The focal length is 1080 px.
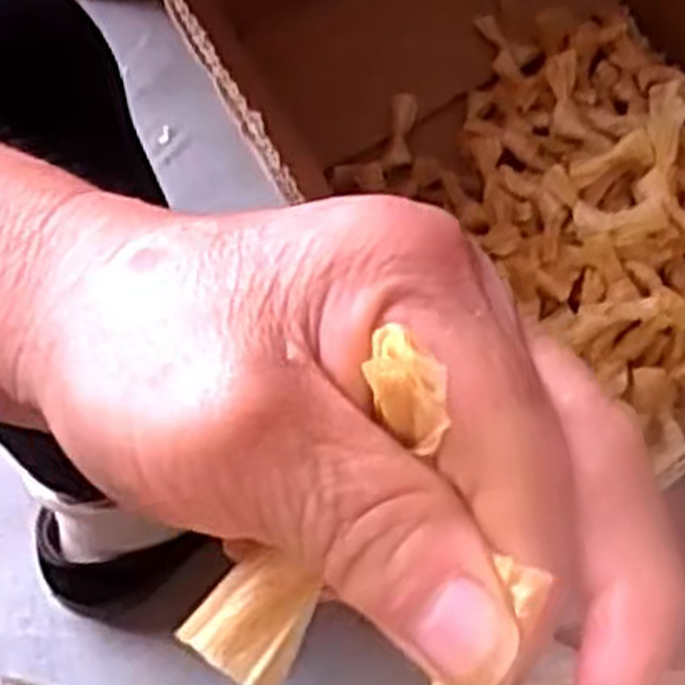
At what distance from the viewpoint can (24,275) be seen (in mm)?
204

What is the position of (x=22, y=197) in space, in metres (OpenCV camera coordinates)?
(-0.059, -0.028, 0.211)

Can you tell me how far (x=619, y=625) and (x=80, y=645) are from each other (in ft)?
1.878

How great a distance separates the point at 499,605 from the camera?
0.552ft

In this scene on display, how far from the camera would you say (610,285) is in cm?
60.6

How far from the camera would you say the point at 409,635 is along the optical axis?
0.565 ft

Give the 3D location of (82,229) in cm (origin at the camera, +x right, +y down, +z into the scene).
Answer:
(-4.7, -2.1, 20.4)

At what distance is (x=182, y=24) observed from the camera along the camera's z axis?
0.487m

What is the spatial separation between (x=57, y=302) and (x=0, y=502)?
1.825ft

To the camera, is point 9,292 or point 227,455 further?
point 9,292

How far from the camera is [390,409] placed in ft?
0.559

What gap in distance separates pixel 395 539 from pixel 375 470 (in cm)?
1.1

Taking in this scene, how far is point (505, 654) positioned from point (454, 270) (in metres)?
0.061

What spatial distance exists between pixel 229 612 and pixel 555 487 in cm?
6.0

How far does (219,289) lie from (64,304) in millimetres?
32

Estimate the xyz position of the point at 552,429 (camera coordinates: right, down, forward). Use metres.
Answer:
(0.034, 0.014, 0.174)

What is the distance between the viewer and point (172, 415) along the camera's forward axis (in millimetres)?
171

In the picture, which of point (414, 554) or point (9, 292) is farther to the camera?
point (9, 292)

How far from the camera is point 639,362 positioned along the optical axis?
611 mm

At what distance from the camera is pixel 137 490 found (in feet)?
0.597
